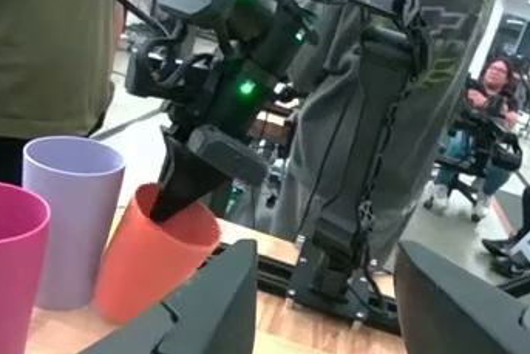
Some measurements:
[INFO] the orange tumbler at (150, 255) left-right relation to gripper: left
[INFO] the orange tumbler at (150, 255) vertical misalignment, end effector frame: 5 in down
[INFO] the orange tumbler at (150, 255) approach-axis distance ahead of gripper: 9 in
